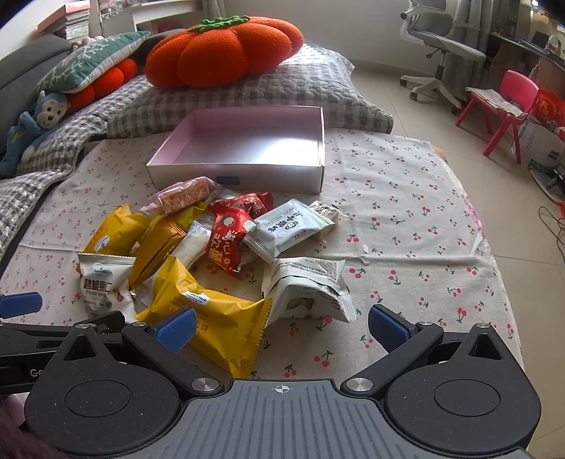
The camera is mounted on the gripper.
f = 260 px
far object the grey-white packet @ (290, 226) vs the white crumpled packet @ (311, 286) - the grey-white packet
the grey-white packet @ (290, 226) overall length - 0.083 m
